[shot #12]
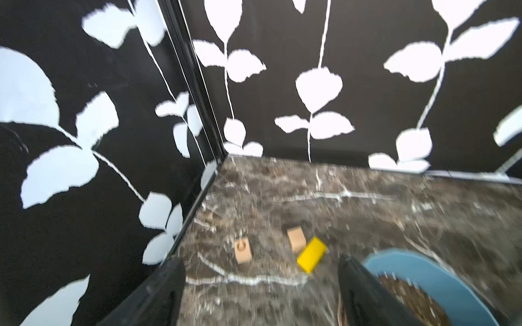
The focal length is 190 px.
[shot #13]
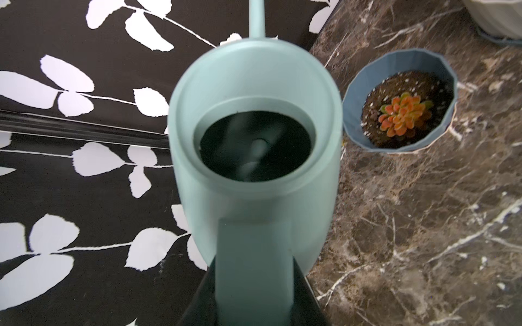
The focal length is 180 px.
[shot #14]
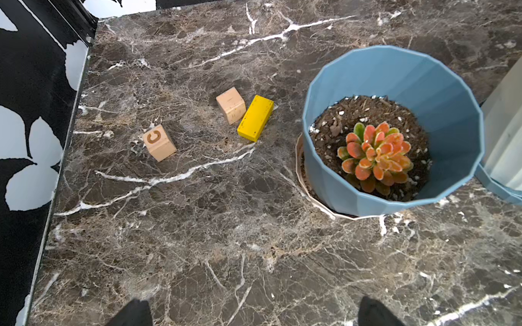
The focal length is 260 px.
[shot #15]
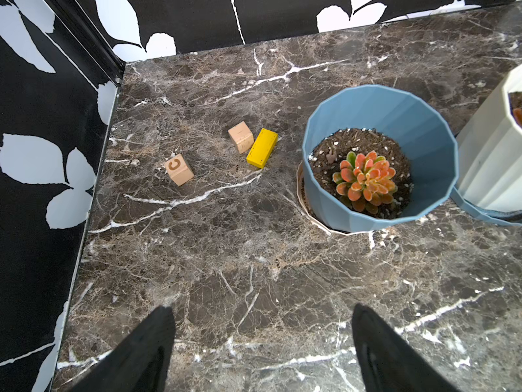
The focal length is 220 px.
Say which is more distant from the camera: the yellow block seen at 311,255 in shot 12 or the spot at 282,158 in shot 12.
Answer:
the spot at 282,158 in shot 12
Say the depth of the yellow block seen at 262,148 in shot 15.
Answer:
approx. 34.6 cm
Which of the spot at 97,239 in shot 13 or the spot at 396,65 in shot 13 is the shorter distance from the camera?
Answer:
the spot at 396,65 in shot 13
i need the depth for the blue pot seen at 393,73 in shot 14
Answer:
approx. 25.4 cm
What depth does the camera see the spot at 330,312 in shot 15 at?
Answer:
approx. 27.4 cm
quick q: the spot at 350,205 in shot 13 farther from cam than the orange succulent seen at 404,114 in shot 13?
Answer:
yes
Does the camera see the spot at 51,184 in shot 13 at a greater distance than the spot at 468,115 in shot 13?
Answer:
yes
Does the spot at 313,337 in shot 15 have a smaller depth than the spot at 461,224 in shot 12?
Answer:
yes
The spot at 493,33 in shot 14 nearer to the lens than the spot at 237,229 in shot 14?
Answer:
no
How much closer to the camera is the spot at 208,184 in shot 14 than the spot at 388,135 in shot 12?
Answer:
12.6 cm
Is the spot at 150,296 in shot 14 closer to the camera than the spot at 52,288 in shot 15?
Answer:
yes
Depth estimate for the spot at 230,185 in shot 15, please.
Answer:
approx. 34.7 cm
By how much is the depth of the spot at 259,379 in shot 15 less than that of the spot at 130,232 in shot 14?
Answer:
6.1 cm
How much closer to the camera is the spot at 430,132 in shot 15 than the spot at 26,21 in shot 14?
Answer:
16.6 cm
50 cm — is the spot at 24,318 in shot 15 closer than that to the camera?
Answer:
yes
